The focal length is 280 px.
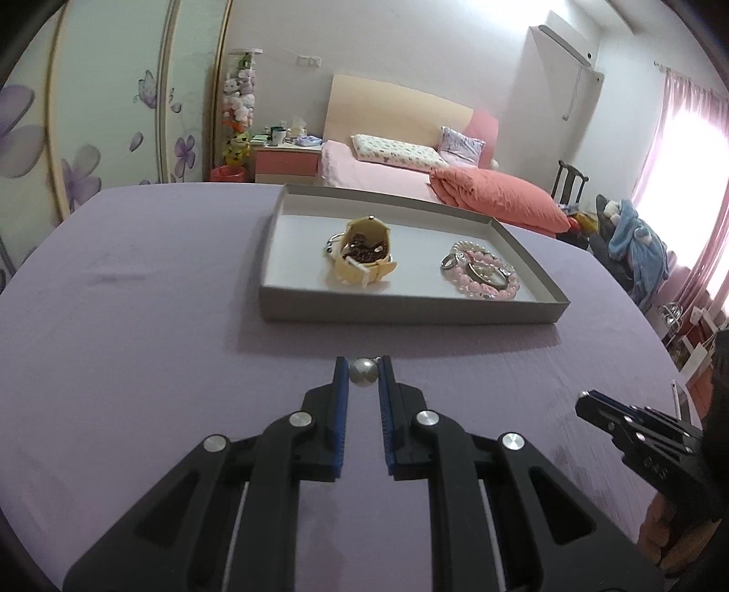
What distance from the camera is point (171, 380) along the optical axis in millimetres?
150

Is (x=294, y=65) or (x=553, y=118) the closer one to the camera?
(x=294, y=65)

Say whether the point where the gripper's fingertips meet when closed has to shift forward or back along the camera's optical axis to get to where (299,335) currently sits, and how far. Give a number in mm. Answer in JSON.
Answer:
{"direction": "forward", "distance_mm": 74}

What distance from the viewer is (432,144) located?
6.587ft

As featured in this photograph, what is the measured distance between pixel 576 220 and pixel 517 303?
2374mm

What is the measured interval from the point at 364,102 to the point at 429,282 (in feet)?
6.71

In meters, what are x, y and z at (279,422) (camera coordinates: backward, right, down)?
(-0.076, -0.025, 0.038)

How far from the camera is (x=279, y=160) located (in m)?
1.69

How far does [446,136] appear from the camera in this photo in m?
1.91

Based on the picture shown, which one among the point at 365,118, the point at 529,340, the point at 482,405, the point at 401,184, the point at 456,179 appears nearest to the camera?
the point at 482,405

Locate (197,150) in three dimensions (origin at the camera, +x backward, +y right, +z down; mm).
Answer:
(-1504, -1159, -1028)

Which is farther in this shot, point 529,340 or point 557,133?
point 557,133

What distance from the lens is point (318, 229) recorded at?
12.72 inches

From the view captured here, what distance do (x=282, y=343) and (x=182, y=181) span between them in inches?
68.87

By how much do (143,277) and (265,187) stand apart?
0.833ft

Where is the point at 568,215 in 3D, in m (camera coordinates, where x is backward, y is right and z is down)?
(-1.848, 1.754, -0.698)

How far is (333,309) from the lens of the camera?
207 mm

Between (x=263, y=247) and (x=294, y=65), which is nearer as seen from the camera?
(x=263, y=247)

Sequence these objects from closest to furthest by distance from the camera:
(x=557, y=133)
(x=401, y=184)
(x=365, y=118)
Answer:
(x=401, y=184) < (x=365, y=118) < (x=557, y=133)

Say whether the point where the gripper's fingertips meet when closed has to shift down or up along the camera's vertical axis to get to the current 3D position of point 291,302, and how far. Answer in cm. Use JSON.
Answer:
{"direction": "up", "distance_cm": 3.1}

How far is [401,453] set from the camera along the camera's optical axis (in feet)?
0.22

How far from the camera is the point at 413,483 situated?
0.449ft

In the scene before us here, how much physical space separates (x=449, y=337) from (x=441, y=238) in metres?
0.18

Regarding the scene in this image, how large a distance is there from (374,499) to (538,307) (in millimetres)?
238

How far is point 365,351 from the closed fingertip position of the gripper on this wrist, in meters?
0.08

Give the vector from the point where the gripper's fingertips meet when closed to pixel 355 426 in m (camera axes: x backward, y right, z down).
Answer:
(-0.030, -0.005, 0.046)

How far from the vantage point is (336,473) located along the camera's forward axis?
0.07m
